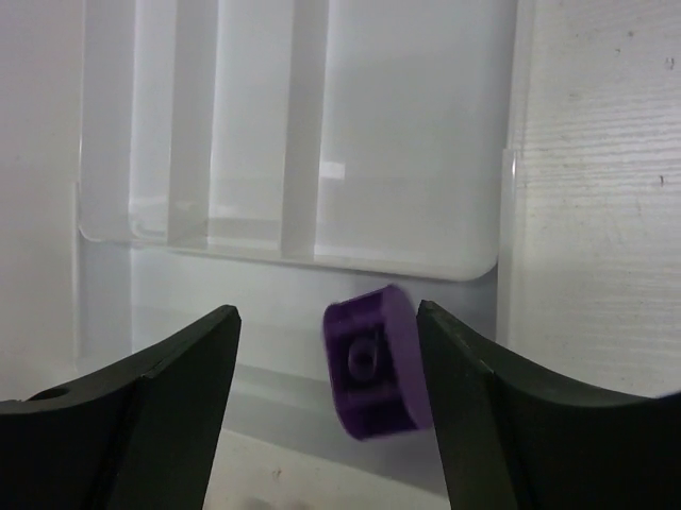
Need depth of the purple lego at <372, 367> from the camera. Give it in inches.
About 7.0 in from the camera.
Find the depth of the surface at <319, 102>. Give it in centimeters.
About 22.6 cm from the camera.
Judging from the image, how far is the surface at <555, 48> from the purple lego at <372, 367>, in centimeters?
~15.5 cm
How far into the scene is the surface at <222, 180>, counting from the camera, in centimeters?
It's 25.9 cm away.
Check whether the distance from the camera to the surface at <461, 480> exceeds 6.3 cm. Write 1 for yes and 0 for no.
1
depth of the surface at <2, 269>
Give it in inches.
It's roughly 15.7 in from the lens.
